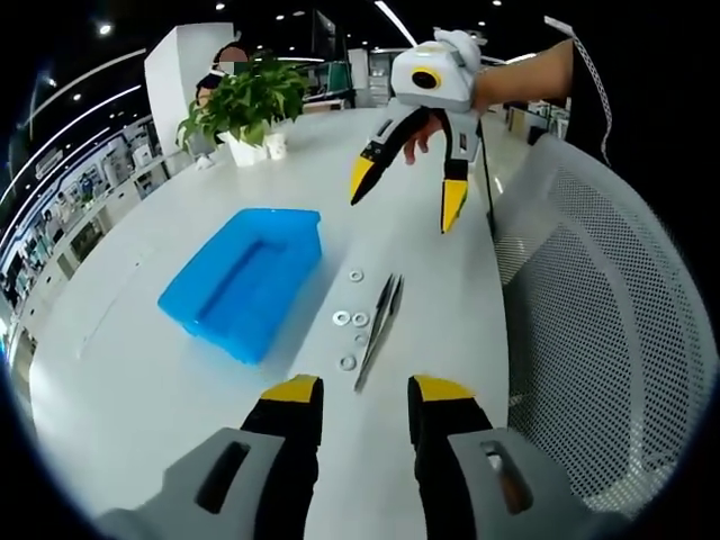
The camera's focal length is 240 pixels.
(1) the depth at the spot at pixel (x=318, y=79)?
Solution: approx. 4404 mm
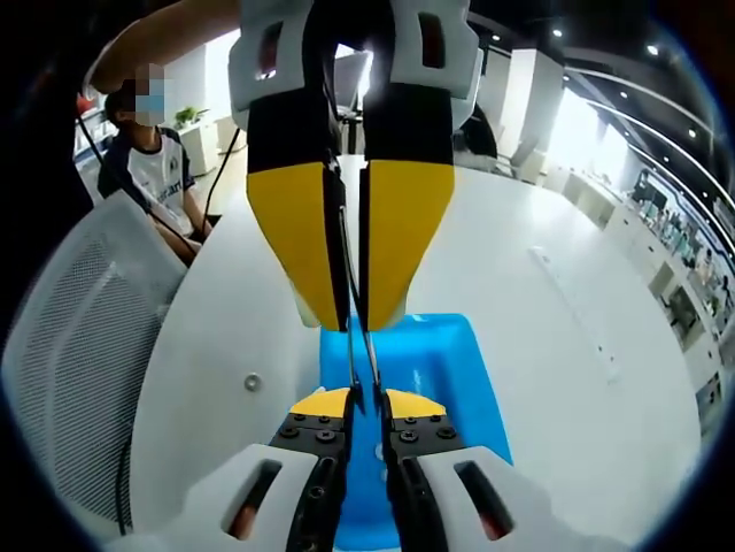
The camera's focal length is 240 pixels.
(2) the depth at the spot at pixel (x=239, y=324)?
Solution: approx. 226 mm
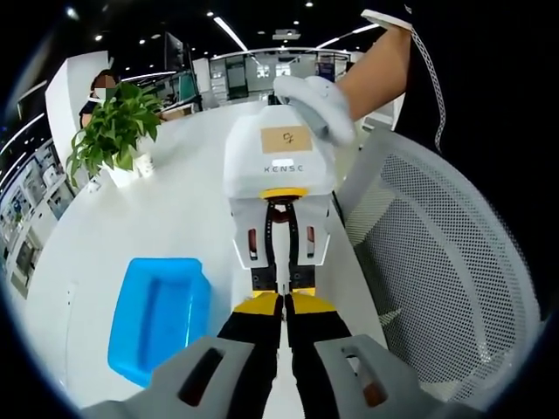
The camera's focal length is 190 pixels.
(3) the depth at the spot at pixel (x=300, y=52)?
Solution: approx. 3998 mm
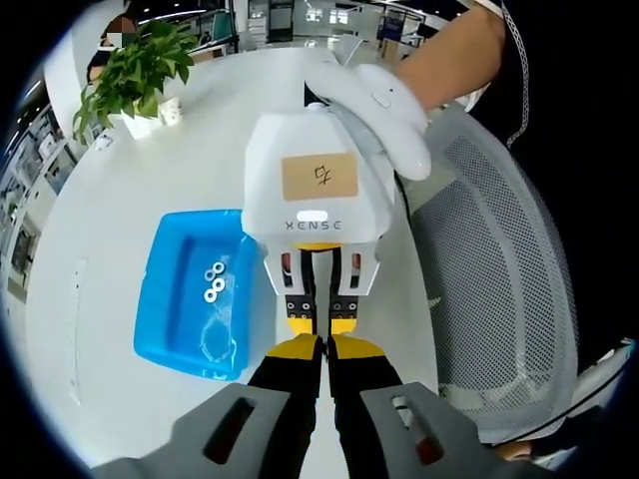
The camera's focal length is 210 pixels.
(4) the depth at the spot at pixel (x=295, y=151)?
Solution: approx. 69 mm
